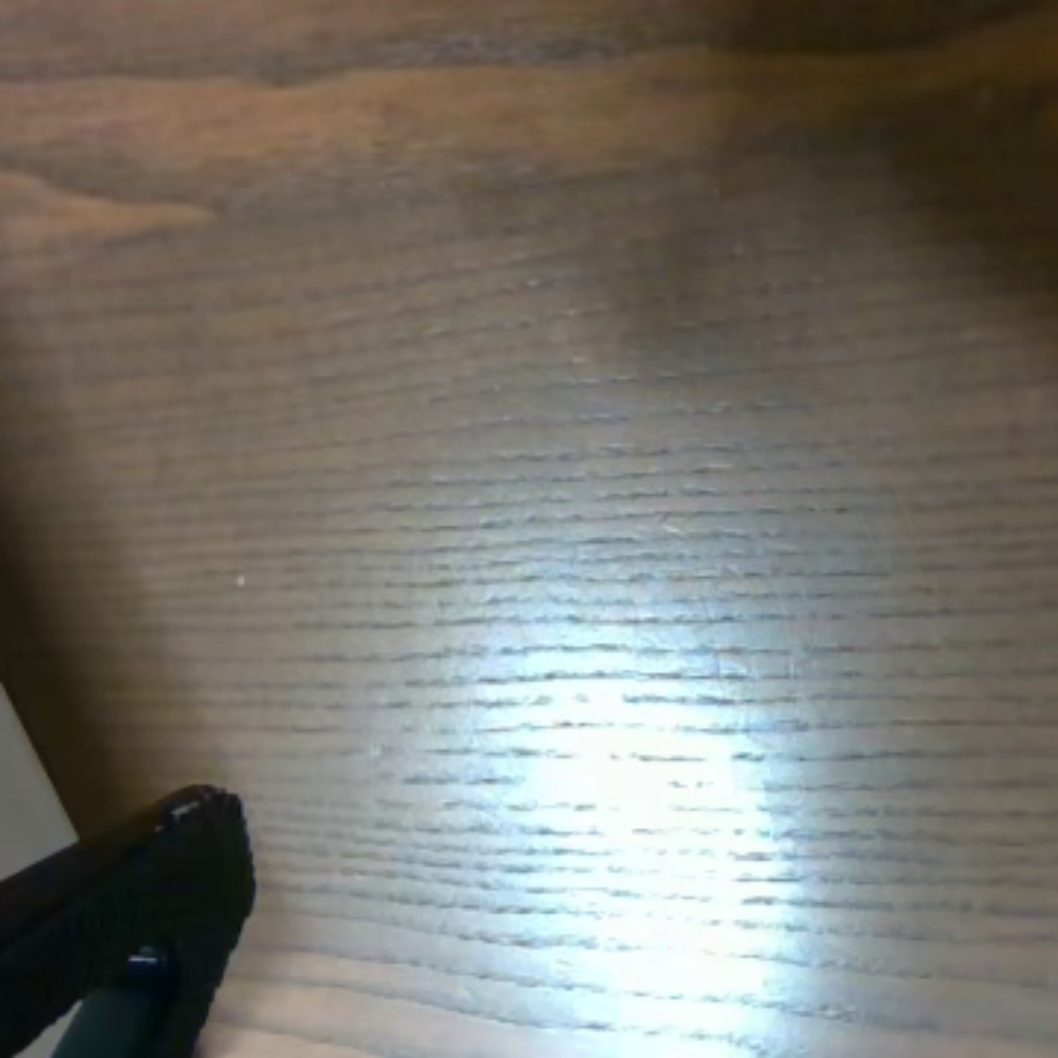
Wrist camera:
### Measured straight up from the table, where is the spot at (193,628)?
0.000 meters

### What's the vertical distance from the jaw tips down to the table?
0.077 meters

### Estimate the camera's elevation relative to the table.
0.158 meters

